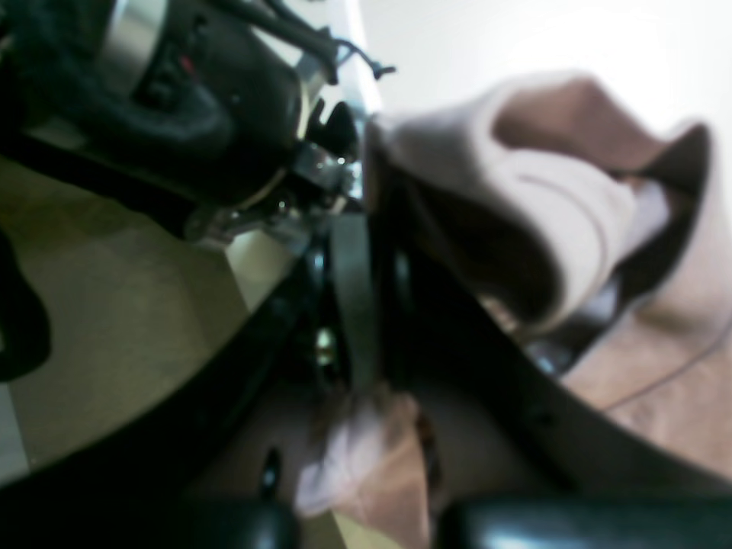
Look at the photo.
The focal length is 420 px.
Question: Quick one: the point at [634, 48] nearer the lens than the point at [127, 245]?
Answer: Yes

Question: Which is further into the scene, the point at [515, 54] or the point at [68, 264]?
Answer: The point at [68, 264]

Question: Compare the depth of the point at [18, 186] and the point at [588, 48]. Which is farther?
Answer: The point at [18, 186]

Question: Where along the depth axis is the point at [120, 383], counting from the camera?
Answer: 102.5 centimetres

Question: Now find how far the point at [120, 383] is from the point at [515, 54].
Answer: 111.5 centimetres

